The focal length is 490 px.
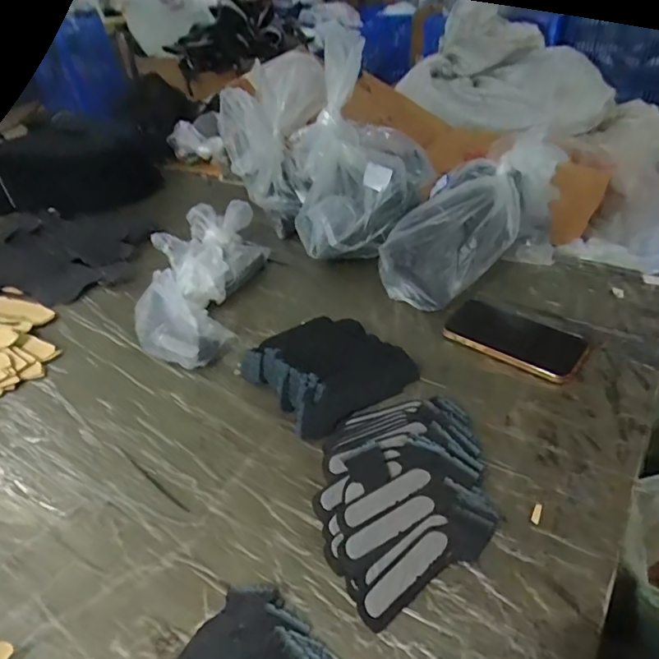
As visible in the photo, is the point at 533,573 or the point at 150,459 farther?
the point at 150,459

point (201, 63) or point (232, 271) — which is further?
point (201, 63)

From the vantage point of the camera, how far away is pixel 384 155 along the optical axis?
65.8 centimetres

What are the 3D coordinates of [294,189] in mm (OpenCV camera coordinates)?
(-53, -211, 746)

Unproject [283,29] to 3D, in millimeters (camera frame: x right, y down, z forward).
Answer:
(-214, -1384, 2279)

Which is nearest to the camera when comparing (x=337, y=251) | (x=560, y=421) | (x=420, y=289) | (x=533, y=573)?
(x=533, y=573)

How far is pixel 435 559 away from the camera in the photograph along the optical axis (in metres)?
0.371

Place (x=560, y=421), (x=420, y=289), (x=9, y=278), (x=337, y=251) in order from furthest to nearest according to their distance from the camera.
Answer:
(x=9, y=278)
(x=337, y=251)
(x=420, y=289)
(x=560, y=421)

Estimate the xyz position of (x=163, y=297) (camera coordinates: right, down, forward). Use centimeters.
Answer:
(-20.5, -3.9, 60.8)

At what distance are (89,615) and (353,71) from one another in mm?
619

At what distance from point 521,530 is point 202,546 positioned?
0.259 m

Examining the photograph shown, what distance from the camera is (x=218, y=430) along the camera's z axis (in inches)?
20.04

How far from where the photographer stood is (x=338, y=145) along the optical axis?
642mm

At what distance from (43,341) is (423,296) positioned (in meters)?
0.483

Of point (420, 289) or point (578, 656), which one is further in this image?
point (420, 289)

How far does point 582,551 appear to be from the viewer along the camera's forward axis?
14.64 inches

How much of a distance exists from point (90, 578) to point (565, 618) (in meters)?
0.360

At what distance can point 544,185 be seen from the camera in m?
0.666

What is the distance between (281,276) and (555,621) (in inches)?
20.44

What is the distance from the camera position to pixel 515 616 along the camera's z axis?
13.54 inches

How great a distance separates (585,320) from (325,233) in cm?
33.6

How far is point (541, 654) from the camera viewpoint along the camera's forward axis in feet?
1.060

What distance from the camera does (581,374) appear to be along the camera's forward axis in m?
0.510
